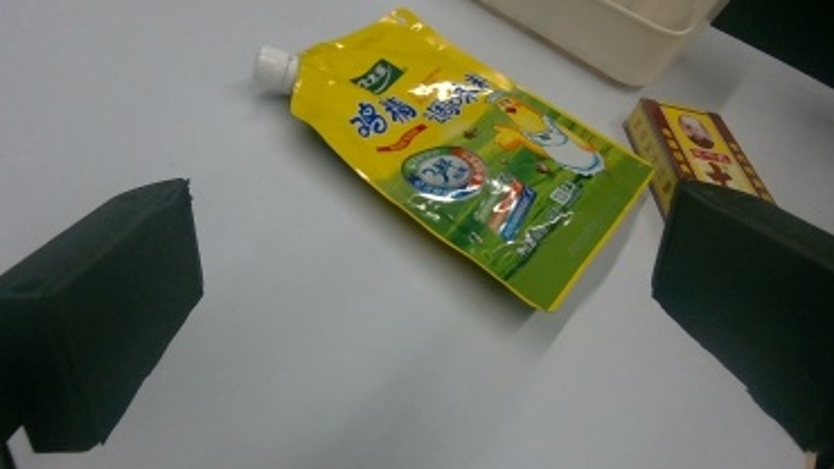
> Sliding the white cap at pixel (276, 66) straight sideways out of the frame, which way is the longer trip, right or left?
Right.
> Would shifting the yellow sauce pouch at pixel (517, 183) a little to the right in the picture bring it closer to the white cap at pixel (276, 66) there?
No.
